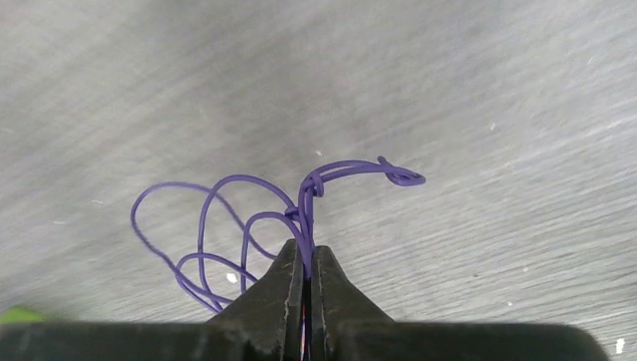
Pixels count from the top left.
(1) At what distance from the camera does pixel (68, 260) appear (cm)? A rough figure will do.
Solution: 23 centimeters
(2) What distance separates pixel (321, 311) from the camera (cm)? A rough figure will do.
Solution: 9 centimeters
(3) Estimate how far from the lens pixel (587, 174) is. Report lengths in cm. A rough figure will do.
Solution: 17 centimeters
(4) Tell me the distance from the viewpoint to pixel (287, 195). Report lengths in cm. A rough figure will do.
Solution: 20 centimeters
(5) How long would a straight line from pixel (197, 123) to pixel (1, 102) be (cm)? A rough figure will do.
Solution: 10 centimeters
(6) Please tell me whether pixel (1, 102) or pixel (634, 51) is farther from the camera.
Solution: pixel (1, 102)
(7) What distance is pixel (197, 123) from the camera at (cm)? A rough figure will do.
Solution: 19 centimeters
